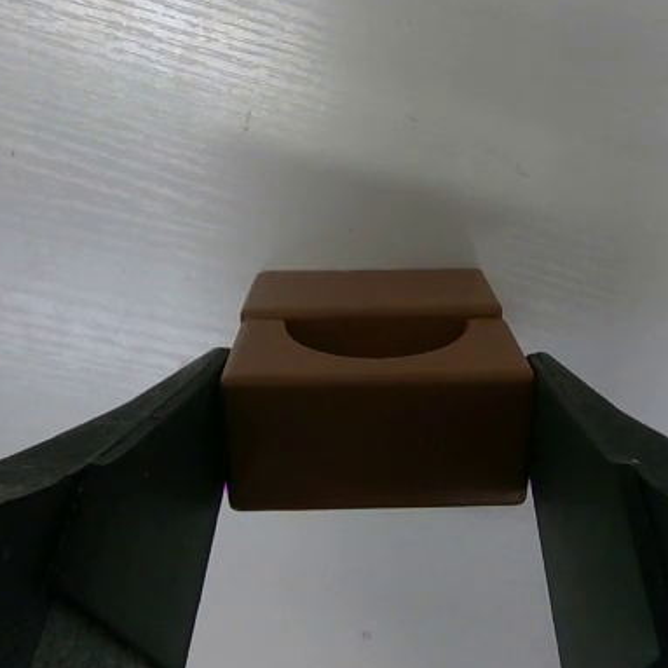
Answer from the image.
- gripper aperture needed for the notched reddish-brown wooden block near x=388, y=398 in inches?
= 2.2
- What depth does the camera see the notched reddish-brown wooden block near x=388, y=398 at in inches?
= 5.0
